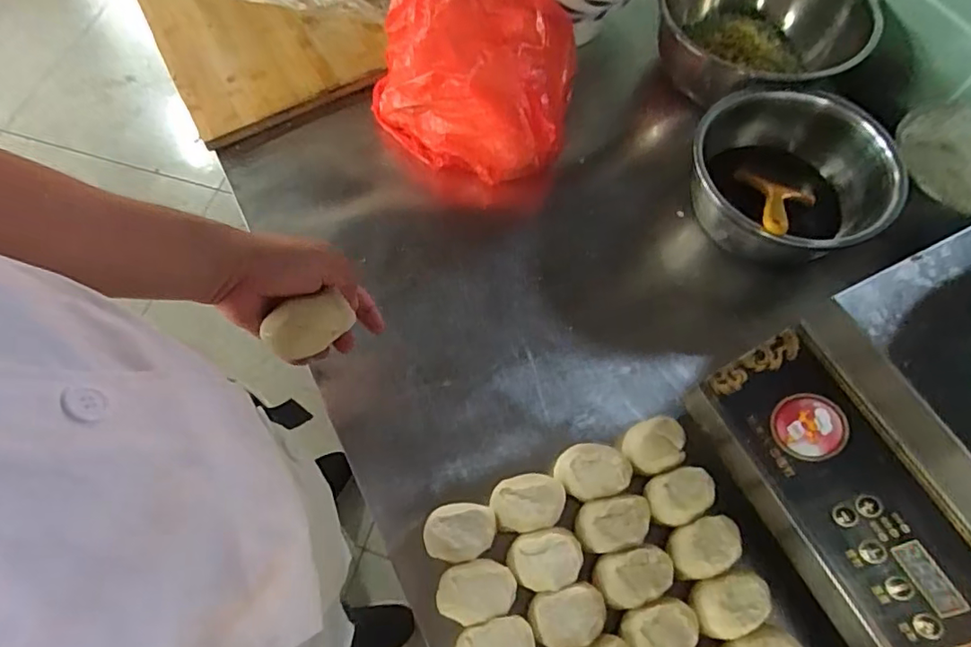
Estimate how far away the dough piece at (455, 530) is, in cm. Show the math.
Opposite edges: (422, 532), (497, 532)
Real size ≈ 7.0 cm
Size in the image = 497 - 422 = 75 px
Focal length ≈ 560 px
Depth = focal length * real size / size in the image = 560 * 7.0 / 75 = 52.3 cm
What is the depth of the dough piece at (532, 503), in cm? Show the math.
Opposite edges: (489, 503), (566, 503)
Real size ≈ 7.3 cm
Size in the image = 566 - 489 = 77 px
Depth = focal length * real size / size in the image = 560 * 7.3 / 77 = 53.1 cm
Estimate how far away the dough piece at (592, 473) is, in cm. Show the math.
Opposite edges: (552, 473), (633, 473)
Real size ≈ 7.8 cm
Size in the image = 633 - 552 = 81 px
Depth = focal length * real size / size in the image = 560 * 7.8 / 81 = 53.9 cm
